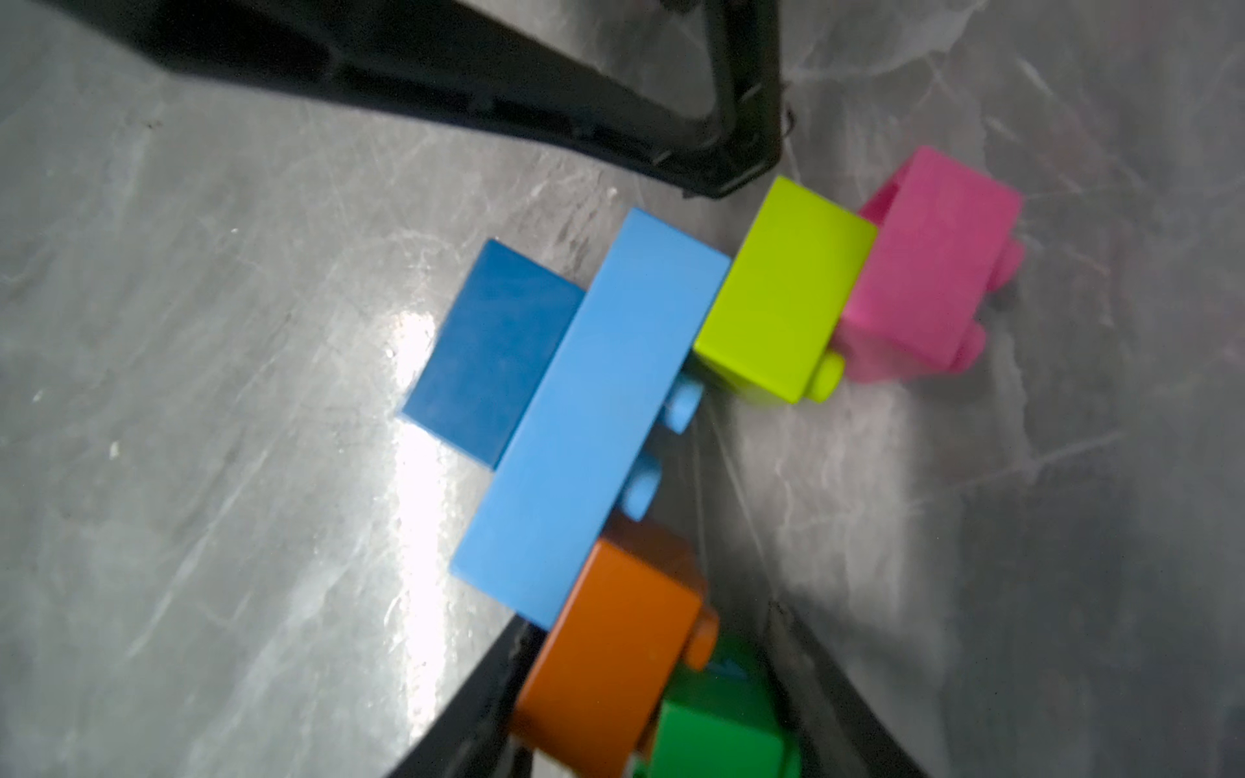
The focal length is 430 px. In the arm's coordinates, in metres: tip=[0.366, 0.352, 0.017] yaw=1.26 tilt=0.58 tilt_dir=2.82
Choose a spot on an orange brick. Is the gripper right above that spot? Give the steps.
Orange brick: pixel (637, 617)
Going straight down, the gripper lands at: (645, 626)
Gap right in the picture: about -0.002 m
Gap up in the picture: about 0.014 m
Picture right, in the arm's axes = (cos(yaw), sin(yaw)) = (cos(1.26), sin(1.26)) = (0.306, 0.952)
Picture up, in the arm's axes = (-sin(yaw), cos(yaw)) = (-0.952, 0.306)
Move = gap right * picture right + gap up * picture up = -0.002 * (0.306, 0.952) + 0.014 * (-0.952, 0.306) = (-0.014, 0.002) m
New position = tip + move = (0.366, 0.352) + (-0.014, 0.002) = (0.352, 0.354) m
Length of the move = sqrt((-0.014)^2 + 0.002^2) = 0.014 m
Lined up (within 0.02 m)? 0.014 < 0.02, so yes
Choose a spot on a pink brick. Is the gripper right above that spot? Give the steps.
Pink brick: pixel (944, 255)
Going straight down, the gripper lands at: (645, 626)
Gap right in the picture: about 0.045 m
Gap up in the picture: about 0.066 m
Picture right, in the arm's axes = (cos(yaw), sin(yaw)) = (cos(1.26), sin(1.26)) = (0.306, 0.952)
Picture up, in the arm's axes = (-sin(yaw), cos(yaw)) = (-0.952, 0.306)
Move = gap right * picture right + gap up * picture up = 0.045 * (0.306, 0.952) + 0.066 * (-0.952, 0.306) = (-0.049, 0.063) m
New position = tip + move = (0.366, 0.352) + (-0.049, 0.063) = (0.317, 0.415) m
Length of the move = sqrt((-0.049)^2 + 0.063^2) = 0.080 m
Lined up (within 0.02 m)? 0.080 >= 0.02, so no
